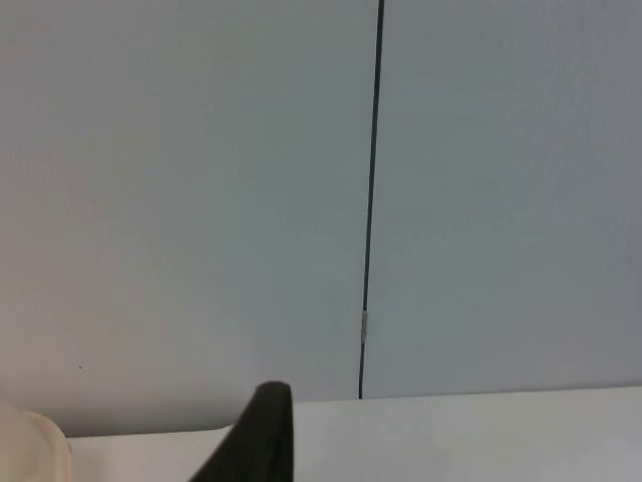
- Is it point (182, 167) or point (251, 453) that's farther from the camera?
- Point (182, 167)
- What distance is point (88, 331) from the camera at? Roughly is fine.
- 0.59 m
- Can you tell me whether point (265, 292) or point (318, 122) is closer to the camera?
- Point (318, 122)
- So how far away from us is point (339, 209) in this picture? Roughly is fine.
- 0.51 m
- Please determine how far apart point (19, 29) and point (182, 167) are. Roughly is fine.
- 0.14 m
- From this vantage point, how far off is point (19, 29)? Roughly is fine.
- 0.40 m
